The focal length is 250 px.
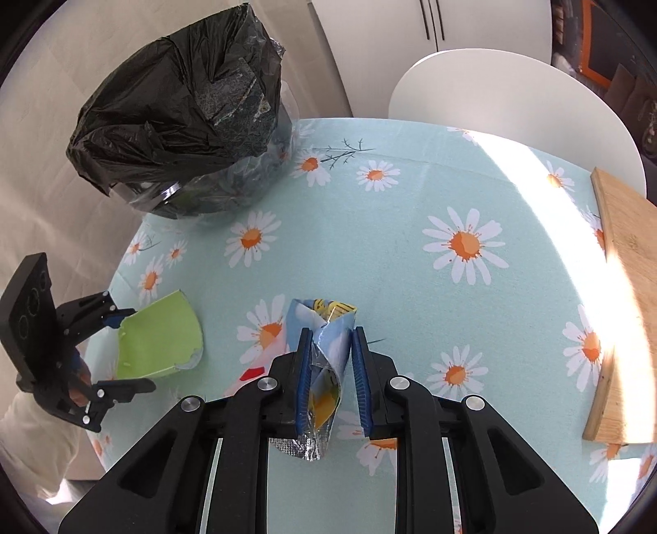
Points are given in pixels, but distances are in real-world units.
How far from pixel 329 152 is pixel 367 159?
47 millimetres

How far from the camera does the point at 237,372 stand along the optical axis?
0.175 metres

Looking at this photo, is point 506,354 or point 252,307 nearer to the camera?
point 506,354

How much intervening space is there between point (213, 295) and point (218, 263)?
0.108 feet

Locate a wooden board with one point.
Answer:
[628, 296]

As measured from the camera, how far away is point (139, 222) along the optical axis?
0.496 meters

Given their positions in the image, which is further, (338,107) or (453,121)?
(338,107)

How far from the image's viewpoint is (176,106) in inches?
4.65

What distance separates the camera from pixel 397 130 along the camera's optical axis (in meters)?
0.236

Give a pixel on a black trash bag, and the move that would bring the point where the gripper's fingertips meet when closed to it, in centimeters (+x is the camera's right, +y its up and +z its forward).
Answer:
(177, 103), offset (-10.1, 14.9, -1.2)

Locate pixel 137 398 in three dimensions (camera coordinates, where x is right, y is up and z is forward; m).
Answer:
(-0.211, -0.139, 0.195)

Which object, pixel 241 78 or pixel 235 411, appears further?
pixel 241 78

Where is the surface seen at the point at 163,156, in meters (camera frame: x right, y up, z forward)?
(-0.108, 0.076, 0.127)

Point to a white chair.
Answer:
[513,95]

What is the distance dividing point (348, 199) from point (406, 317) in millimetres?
113

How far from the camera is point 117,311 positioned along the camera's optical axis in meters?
0.183

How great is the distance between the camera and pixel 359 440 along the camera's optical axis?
0.131m

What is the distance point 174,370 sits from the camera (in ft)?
0.486

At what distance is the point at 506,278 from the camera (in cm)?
14.3

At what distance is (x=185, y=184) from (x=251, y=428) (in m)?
0.186

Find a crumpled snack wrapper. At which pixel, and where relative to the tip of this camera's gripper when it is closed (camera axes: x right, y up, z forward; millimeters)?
(325,357), offset (-2, -2, -19)
